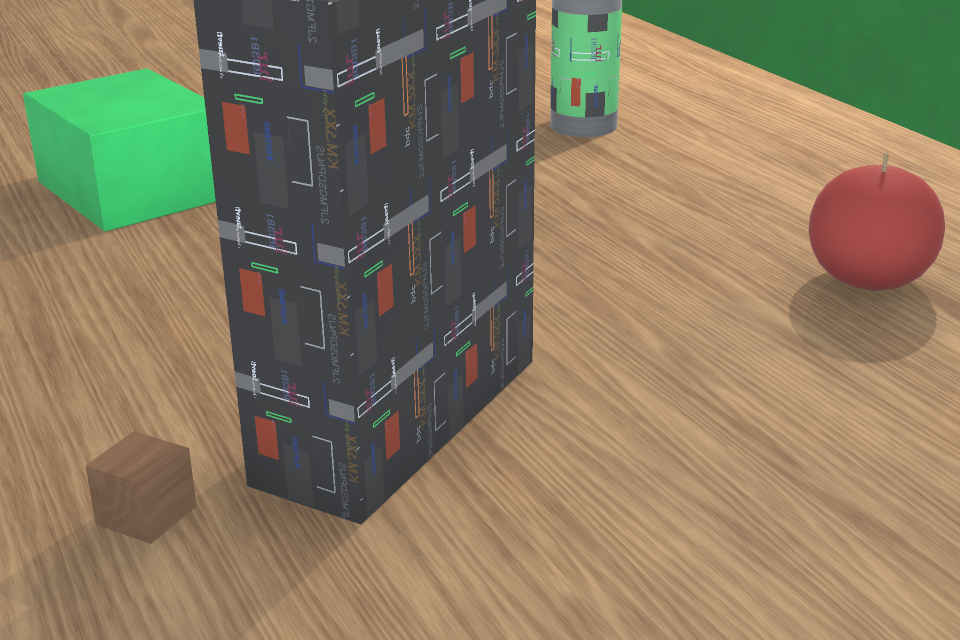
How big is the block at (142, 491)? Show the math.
Real size ≈ 4.8 cm
Opposite edges: (133, 432), (151, 543)
Size in pixels = sqrt((151 - 133)^2 + (543 - 432)^2) = 112 px
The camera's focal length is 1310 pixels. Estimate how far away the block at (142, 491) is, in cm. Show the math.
Distance = focal length * real size / size in pixels = 1310 * 4.8 / 112 = 56.1 cm
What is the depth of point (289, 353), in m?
0.517
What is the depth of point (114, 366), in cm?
65.8
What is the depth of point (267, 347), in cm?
52.1
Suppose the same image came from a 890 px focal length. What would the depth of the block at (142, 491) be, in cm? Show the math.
Distance = focal length * real size / size in pixels = 890 * 4.8 / 112 = 38.1 cm
